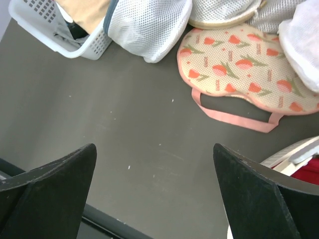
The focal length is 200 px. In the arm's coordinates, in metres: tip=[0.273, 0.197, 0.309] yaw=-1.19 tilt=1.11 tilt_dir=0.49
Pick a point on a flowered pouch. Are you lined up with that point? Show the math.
Flowered pouch: at (239, 59)
Going straight down, the gripper lands at: (184, 159)
Offset right in the picture ≈ 0.120 m
Offset up in the picture ≈ 0.193 m
Picture right, in the arm's axes = (cos(yaw), sin(yaw)) = (cos(-1.19), sin(-1.19)) = (0.372, -0.928)
Picture up, in the arm's axes = (-sin(yaw), cos(yaw)) = (0.928, 0.372)
Move = offset right · picture right + offset up · picture up = 0.120 · (0.372, -0.928) + 0.193 · (0.928, 0.372) = (0.224, -0.040) m
Goal = tip + move = (0.273, 0.197) + (0.224, -0.040) = (0.497, 0.157) m
Length of the move = √(0.224² + (-0.040)²) = 0.228 m
Lined up (within 0.02 m)? 0.228 ≥ 0.02, so no
